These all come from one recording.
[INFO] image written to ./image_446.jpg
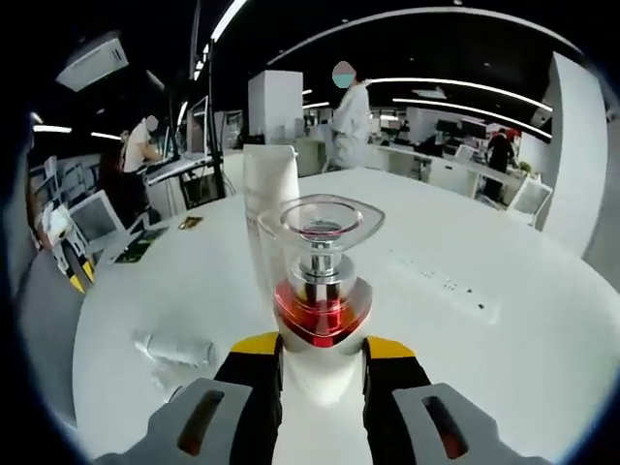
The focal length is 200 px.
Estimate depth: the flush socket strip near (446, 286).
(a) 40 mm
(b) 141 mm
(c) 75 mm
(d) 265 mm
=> d
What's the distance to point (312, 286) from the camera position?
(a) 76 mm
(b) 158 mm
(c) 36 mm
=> a
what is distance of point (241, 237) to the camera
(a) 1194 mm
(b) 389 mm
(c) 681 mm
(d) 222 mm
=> b
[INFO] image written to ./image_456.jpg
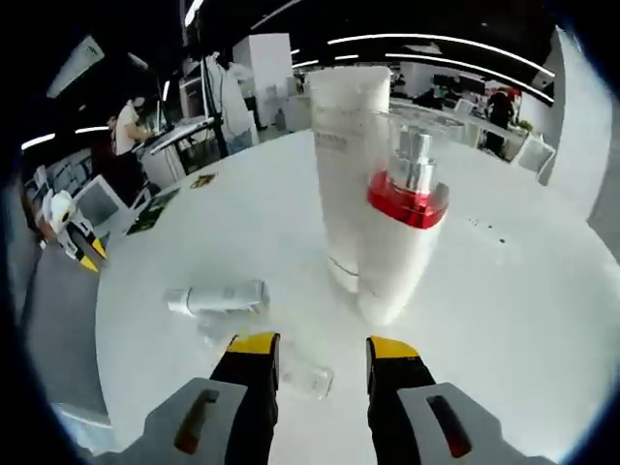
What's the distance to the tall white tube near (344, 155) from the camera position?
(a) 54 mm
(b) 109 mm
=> b
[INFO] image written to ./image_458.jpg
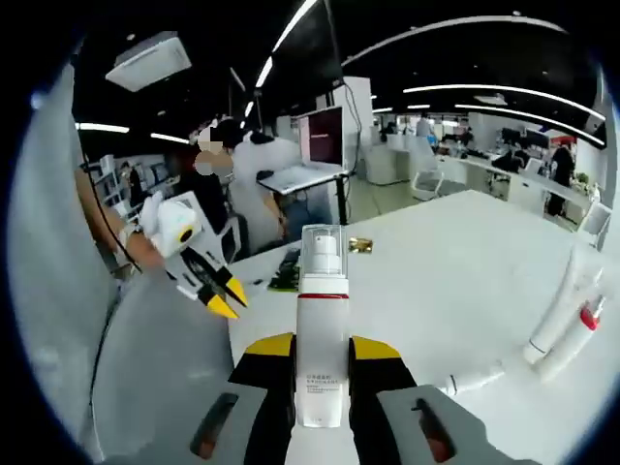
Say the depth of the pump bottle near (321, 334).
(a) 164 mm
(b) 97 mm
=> b
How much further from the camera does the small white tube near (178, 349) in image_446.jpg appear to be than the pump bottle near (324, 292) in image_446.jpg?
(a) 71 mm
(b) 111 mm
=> a
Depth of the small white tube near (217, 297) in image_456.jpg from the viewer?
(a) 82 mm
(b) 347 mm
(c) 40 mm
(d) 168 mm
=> d
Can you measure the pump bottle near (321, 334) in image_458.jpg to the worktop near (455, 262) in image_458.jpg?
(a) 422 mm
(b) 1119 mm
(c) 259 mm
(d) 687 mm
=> a
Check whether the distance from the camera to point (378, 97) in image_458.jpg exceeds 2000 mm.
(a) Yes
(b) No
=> a
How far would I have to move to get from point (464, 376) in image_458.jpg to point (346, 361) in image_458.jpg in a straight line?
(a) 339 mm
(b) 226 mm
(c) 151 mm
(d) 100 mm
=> b
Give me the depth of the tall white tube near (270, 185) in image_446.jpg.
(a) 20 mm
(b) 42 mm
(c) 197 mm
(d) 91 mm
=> d
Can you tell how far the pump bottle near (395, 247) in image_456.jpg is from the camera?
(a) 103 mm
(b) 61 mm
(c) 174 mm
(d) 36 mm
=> a
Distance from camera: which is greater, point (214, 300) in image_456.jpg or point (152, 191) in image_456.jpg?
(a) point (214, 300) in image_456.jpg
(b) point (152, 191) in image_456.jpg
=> b
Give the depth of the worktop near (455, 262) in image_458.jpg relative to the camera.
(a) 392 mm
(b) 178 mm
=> a
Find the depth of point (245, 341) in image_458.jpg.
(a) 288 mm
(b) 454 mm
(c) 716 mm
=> a
